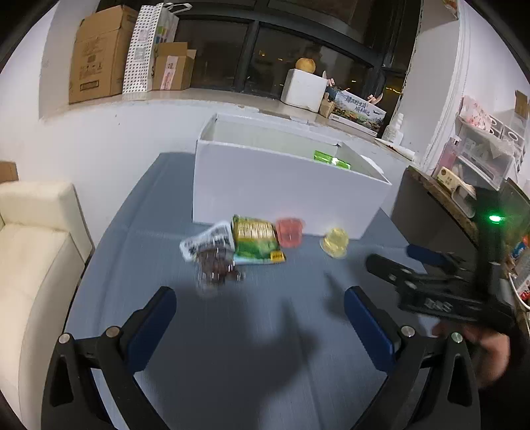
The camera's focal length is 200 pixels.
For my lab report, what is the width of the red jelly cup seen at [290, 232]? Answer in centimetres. 3.7 centimetres
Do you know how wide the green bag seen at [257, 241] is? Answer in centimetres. 5.5 centimetres
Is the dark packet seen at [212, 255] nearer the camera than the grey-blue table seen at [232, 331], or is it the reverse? the grey-blue table
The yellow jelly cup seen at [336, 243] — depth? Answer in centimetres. 28.7 centimetres
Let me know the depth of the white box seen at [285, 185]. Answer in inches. 9.9 inches
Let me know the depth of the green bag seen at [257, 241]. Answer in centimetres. 25.2 centimetres
